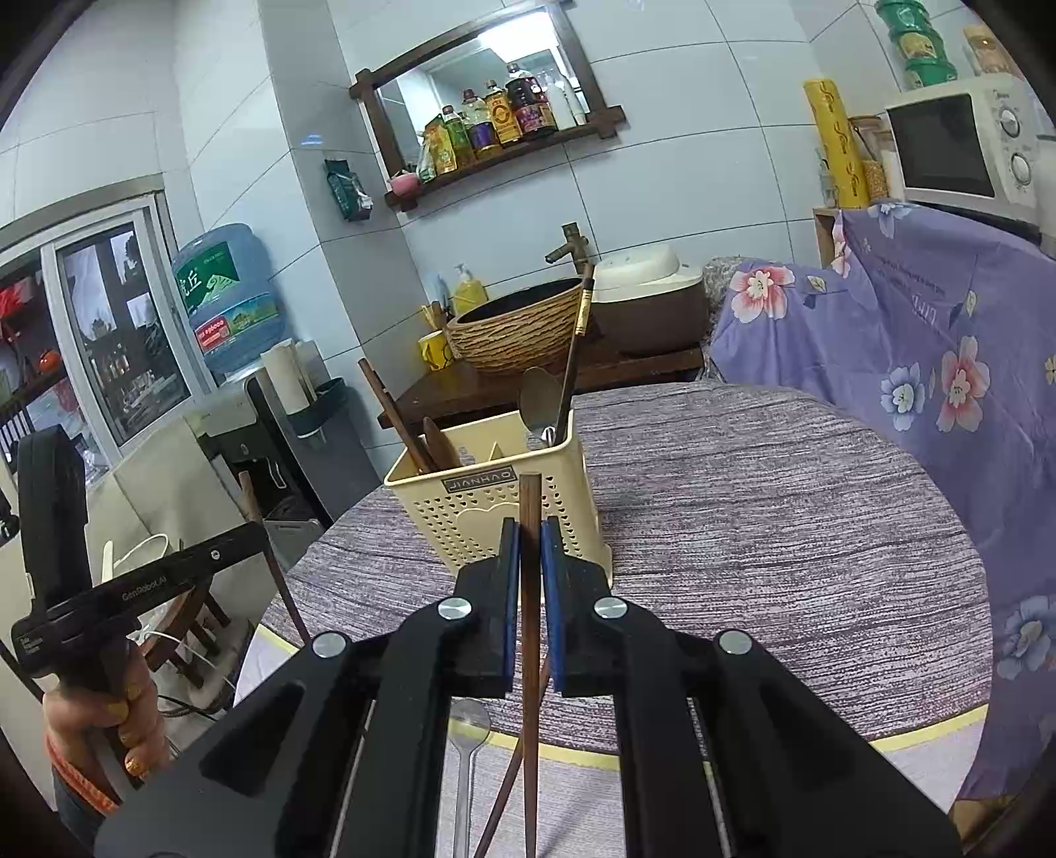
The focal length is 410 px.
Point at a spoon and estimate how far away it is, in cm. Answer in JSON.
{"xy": [540, 391], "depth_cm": 30.4}
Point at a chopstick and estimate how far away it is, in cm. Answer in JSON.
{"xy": [416, 448], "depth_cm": 32.9}
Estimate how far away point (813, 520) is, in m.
0.29
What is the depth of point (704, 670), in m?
0.06
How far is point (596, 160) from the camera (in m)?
0.98
